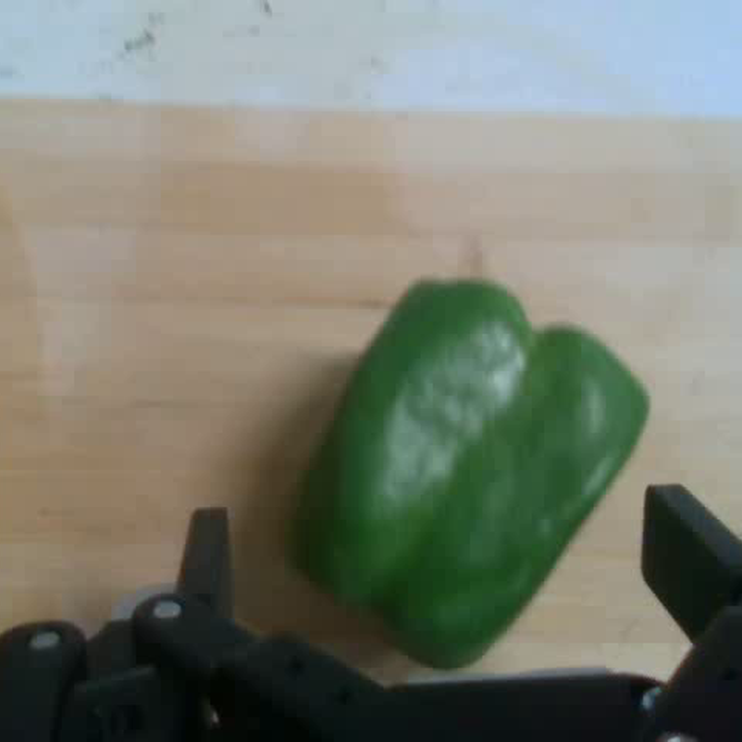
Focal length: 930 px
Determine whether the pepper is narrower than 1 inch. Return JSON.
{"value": false}
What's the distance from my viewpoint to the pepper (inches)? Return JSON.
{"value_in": 8.3}
